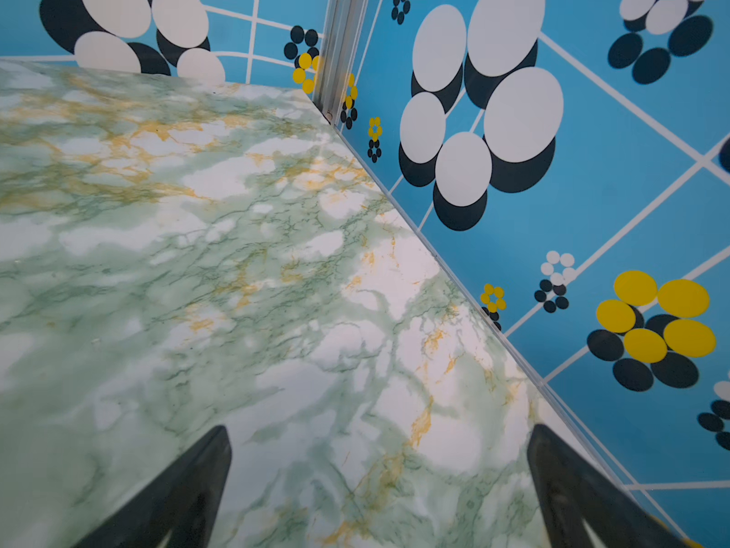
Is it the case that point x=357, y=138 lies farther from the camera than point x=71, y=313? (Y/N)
Y
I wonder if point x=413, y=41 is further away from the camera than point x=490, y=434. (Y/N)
Y
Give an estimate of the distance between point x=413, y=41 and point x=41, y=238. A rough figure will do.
42 centimeters
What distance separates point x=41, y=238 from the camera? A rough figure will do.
20 centimeters
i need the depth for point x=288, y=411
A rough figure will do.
19 centimeters
